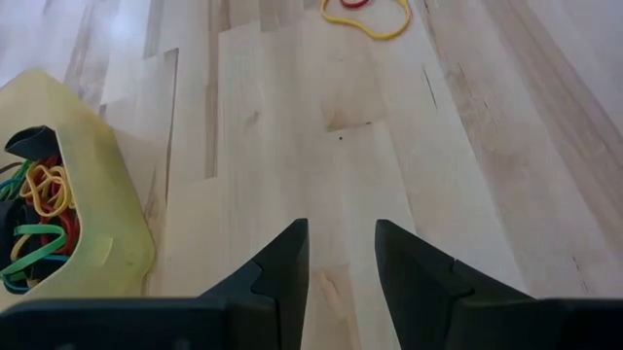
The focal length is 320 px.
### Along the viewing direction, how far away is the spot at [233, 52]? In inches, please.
The camera is separated from the spot at [233, 52] by 11.4 inches.

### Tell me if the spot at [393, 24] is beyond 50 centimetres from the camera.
No

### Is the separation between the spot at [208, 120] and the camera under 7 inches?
No

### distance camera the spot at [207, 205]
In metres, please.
The distance between the lens and the spot at [207, 205] is 0.232 metres.

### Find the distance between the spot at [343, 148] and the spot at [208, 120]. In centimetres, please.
The Euclidean distance from the spot at [343, 148] to the spot at [208, 120] measures 12.0 centimetres.

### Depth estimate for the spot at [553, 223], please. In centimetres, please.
The z-distance from the camera to the spot at [553, 223] is 16.9 centimetres.

